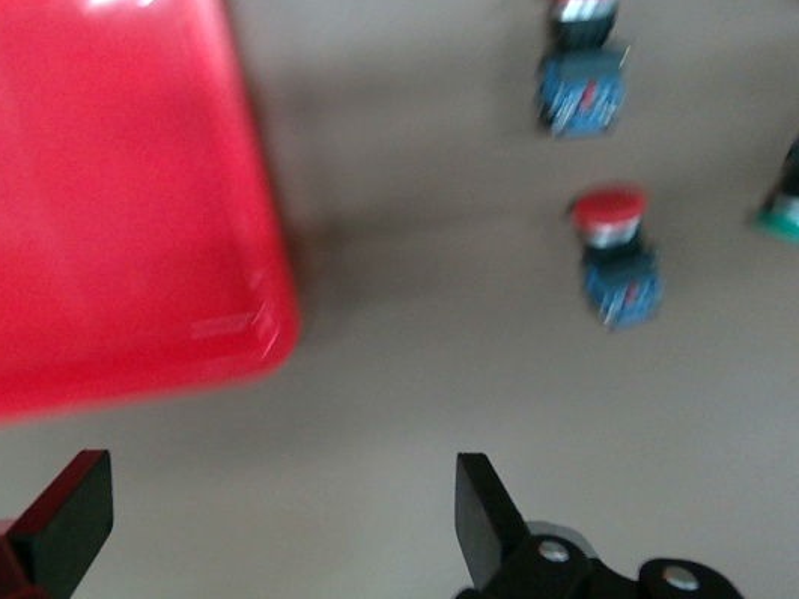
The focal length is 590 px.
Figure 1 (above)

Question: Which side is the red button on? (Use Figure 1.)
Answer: right

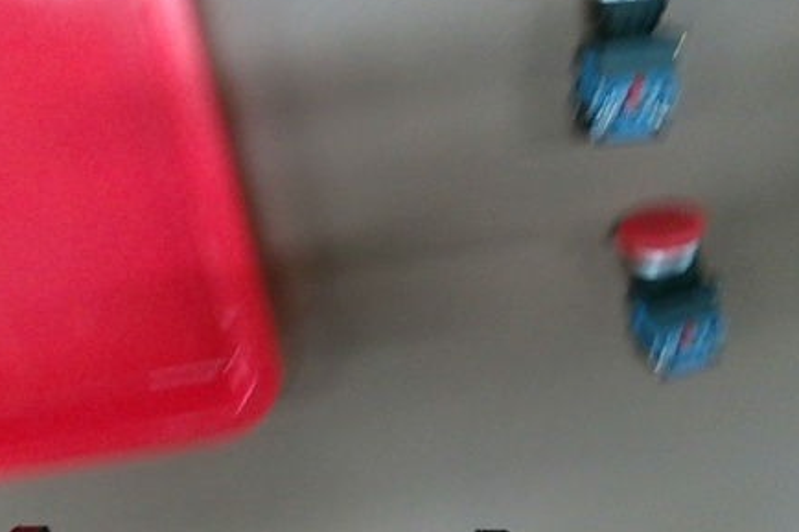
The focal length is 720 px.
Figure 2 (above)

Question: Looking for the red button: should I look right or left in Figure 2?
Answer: right

